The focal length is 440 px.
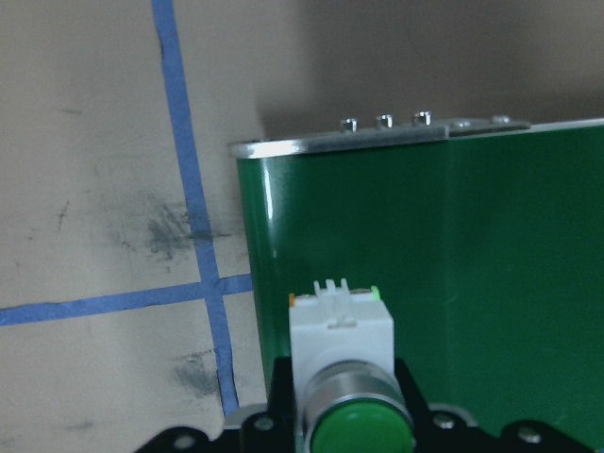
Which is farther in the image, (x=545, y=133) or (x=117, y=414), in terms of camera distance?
(x=117, y=414)

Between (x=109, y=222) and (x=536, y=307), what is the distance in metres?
0.212

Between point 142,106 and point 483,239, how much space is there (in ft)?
0.572

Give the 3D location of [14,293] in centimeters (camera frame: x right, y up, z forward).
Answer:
(-16.1, -3.8, 23.8)

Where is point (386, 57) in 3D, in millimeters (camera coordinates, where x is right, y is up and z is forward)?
(40, 85, 223)

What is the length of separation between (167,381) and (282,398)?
0.155 metres

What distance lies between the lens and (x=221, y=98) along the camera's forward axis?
0.222 metres

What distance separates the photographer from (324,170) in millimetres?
165

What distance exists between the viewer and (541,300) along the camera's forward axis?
0.610 feet

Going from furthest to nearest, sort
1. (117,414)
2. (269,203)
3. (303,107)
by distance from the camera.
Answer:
(117,414) > (303,107) > (269,203)

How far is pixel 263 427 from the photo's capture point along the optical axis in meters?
0.111

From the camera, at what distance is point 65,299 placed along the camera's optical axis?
241 millimetres

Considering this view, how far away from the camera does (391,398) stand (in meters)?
0.116

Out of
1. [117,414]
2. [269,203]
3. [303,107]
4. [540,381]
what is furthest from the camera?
[117,414]

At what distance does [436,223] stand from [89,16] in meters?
0.189

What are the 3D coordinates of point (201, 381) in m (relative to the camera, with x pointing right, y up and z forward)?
(-0.063, -0.094, 0.259)

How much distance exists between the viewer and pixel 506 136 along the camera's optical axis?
0.549 ft

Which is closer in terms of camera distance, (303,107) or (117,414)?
(303,107)

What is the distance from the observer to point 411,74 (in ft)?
0.742

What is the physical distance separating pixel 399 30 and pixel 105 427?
11.06 inches

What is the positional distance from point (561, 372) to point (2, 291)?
0.935ft

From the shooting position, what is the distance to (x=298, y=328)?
0.135m

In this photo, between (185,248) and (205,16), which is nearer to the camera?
(205,16)
